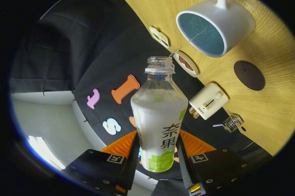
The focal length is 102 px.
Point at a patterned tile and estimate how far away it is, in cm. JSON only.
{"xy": [159, 37], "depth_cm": 51.4}
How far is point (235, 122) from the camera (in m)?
0.40
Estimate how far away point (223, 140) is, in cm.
60.8
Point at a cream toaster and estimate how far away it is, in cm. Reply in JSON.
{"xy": [208, 101], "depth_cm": 39.3}
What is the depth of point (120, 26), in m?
0.92
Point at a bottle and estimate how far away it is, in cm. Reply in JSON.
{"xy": [159, 118], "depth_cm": 8.7}
